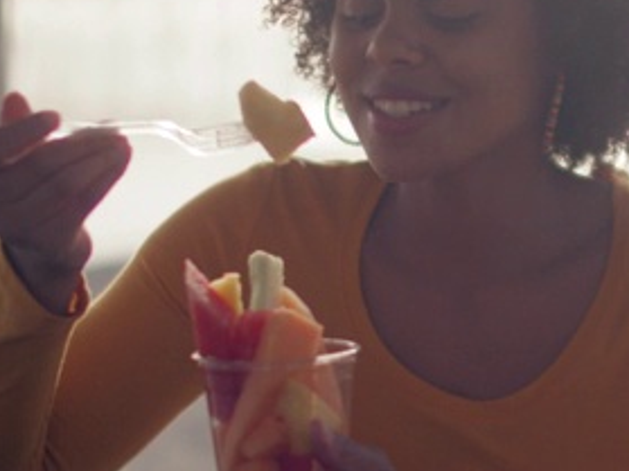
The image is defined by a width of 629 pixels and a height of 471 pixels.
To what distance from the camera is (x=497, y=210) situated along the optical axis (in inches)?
59.2

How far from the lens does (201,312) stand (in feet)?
3.35

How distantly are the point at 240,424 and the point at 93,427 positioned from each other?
0.45 metres

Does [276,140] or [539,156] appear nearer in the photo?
[276,140]

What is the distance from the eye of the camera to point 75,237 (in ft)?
3.95

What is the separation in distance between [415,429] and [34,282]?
323mm

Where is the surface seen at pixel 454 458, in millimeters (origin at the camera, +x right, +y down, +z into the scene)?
(106, 170, 1368)

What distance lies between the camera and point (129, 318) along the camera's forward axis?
1.48m

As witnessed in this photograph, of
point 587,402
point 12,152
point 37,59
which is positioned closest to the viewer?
point 12,152

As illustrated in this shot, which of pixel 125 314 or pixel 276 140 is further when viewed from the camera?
pixel 125 314

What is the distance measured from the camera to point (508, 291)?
1.46 m

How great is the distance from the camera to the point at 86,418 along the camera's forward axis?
4.73ft

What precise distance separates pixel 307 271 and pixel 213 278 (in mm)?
85

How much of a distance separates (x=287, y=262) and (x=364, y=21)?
23cm

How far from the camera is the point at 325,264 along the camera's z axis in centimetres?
150

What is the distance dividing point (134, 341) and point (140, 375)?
0.03m

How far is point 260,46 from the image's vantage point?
4.32 meters

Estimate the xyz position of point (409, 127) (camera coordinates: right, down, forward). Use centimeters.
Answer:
(7, -8, 139)

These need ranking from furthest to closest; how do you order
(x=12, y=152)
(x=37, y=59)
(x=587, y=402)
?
(x=37, y=59), (x=587, y=402), (x=12, y=152)

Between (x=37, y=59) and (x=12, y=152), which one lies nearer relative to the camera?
(x=12, y=152)

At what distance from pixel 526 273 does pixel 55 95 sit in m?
3.81

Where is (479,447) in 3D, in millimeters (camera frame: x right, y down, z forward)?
(124, 160, 1358)

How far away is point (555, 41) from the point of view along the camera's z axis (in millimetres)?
1495
